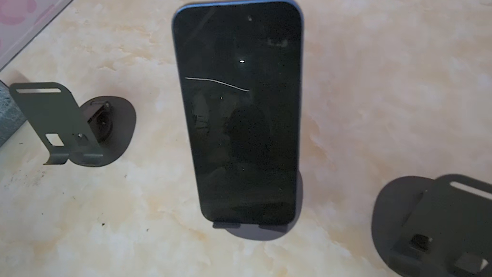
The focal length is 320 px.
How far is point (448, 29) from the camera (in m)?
0.336
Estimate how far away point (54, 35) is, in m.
0.436
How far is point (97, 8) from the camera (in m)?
0.444
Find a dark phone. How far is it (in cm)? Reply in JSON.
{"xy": [237, 39], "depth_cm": 17.2}
